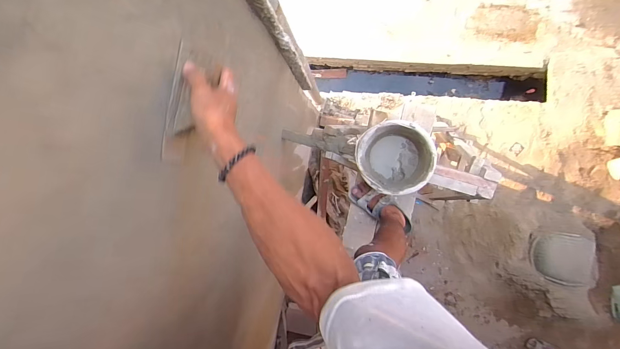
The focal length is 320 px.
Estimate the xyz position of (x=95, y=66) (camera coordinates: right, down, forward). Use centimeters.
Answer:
(-19.5, -9.8, 29.4)

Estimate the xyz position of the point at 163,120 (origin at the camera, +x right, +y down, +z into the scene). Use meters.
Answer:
(-0.191, -0.071, 0.421)

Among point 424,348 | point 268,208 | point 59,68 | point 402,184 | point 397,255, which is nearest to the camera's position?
point 424,348

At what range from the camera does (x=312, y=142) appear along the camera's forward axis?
1.358 meters

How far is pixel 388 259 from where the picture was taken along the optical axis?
2.486 ft

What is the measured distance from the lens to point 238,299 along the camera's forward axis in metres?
1.104

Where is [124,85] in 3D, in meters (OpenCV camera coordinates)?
(-0.194, -0.094, 0.337)

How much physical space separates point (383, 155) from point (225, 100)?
0.971 meters

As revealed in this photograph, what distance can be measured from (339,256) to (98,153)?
273mm

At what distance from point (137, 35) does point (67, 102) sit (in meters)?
0.114

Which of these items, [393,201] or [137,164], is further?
[393,201]

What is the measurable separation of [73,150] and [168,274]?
31.9 centimetres

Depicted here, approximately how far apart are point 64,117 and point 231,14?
399mm

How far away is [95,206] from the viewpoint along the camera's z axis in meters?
0.329

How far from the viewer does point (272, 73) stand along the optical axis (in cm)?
99.7

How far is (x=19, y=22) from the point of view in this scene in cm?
22.0

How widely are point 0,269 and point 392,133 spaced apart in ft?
3.480

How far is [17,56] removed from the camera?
22.3 centimetres

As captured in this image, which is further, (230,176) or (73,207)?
(230,176)

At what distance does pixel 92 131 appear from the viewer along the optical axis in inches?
11.93

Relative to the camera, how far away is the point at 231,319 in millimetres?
1064

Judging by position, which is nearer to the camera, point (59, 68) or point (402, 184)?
point (59, 68)

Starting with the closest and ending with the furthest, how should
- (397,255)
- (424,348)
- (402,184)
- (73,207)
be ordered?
(424,348) < (73,207) < (397,255) < (402,184)
